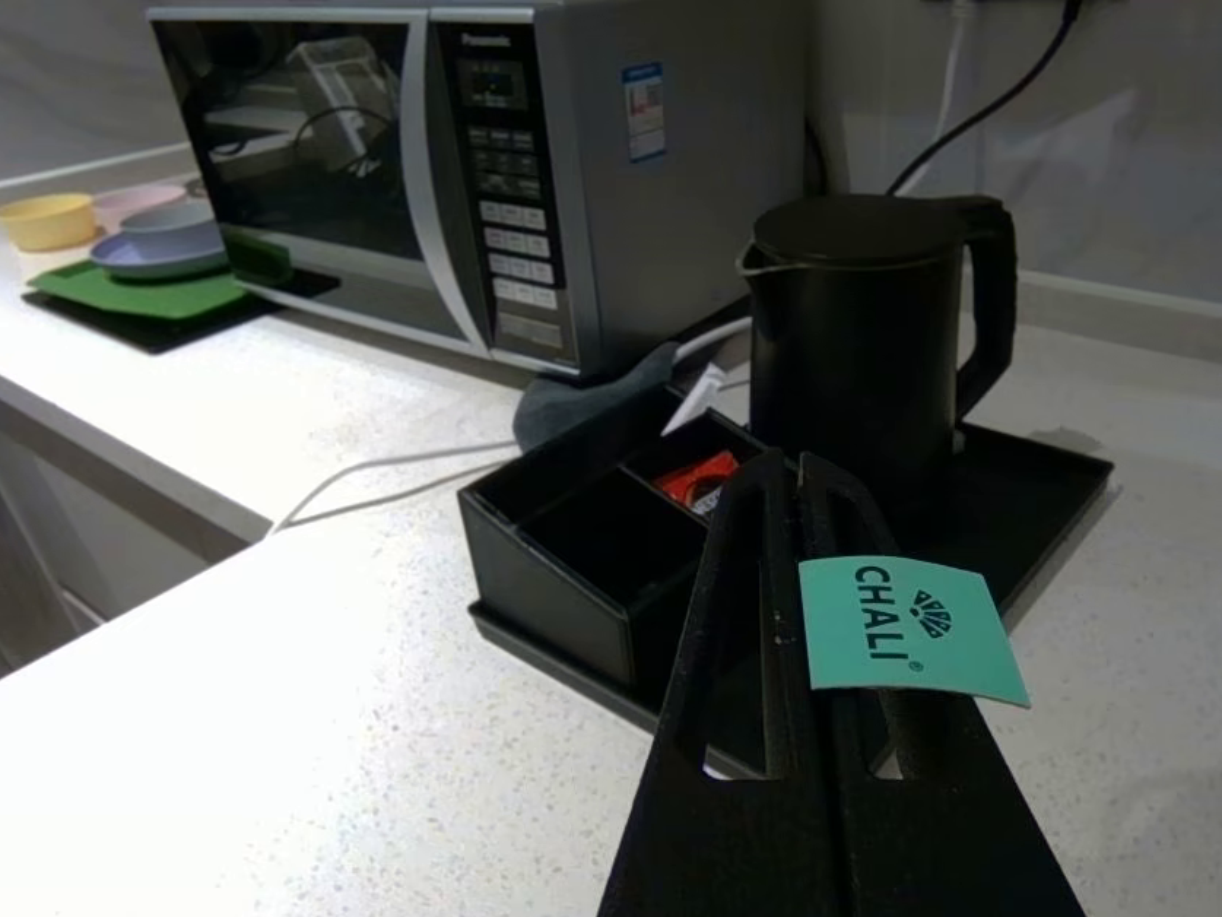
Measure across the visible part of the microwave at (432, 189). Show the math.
Actual size ≈ 54.1 cm
Endpoints: (208, 189), (800, 189)
Size in pixels = 800 − 208 = 592 px
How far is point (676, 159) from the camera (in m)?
0.718
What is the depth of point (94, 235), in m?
1.167
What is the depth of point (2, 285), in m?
1.062
